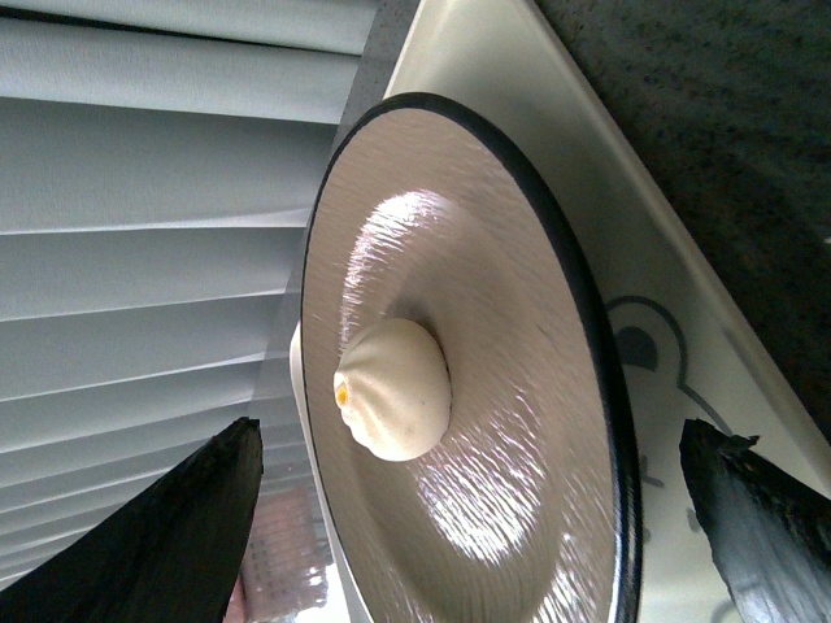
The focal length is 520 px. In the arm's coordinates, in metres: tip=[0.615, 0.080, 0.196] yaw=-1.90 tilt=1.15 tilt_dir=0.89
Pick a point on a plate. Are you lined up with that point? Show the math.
Plate: at (512, 525)
Spot straight below the gripper: (692, 387)
Error right in the picture: about -0.042 m
Error up in the picture: about -0.058 m
Picture right, in the arm's axes = (cos(yaw), sin(yaw)) = (cos(-1.90), sin(-1.90)) = (-0.323, -0.946)
Picture up, in the arm's axes = (-sin(yaw), cos(yaw)) = (0.946, -0.323)
Move = error right * picture right + error up * picture up = -0.042 * (-0.323, -0.946) + (-0.058) * (0.946, -0.323) = (-0.041, 0.058) m
Target = tip + move = (0.615, 0.080) + (-0.041, 0.058) = (0.574, 0.138) m
Distance to move = sqrt((-0.041)^2 + 0.058^2) = 0.071 m
Lined up (within 0.02 m)? 0.071 >= 0.02, so no
